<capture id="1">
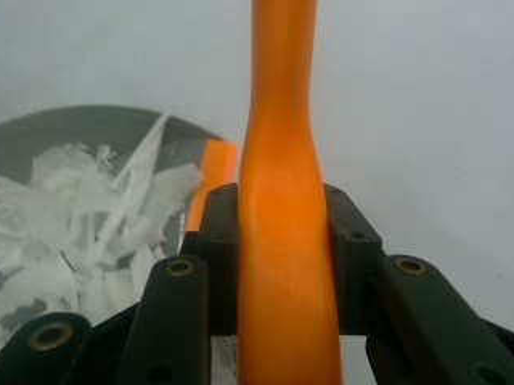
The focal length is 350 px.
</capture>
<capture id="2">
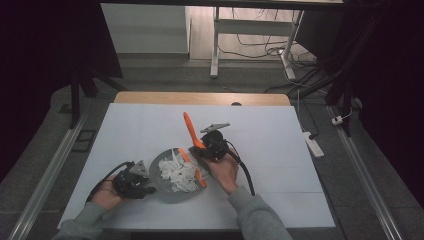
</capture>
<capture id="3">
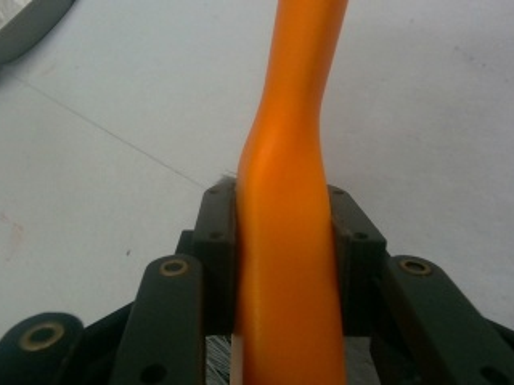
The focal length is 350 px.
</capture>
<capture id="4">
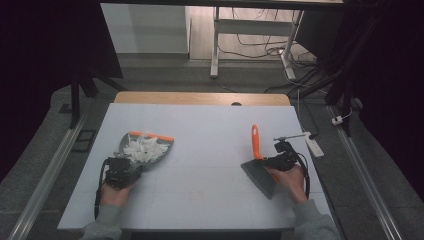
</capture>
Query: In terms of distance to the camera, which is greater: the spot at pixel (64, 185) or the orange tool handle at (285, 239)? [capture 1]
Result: the spot at pixel (64, 185)
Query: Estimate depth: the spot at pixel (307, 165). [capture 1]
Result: roughly 9.3 cm
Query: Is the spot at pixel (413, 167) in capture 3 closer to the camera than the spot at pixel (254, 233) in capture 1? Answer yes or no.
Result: no
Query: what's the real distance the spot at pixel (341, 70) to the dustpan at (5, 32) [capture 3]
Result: roughly 32.0 cm
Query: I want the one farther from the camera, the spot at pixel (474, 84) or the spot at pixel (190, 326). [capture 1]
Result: the spot at pixel (474, 84)
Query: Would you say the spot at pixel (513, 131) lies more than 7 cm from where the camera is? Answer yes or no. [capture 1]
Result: yes
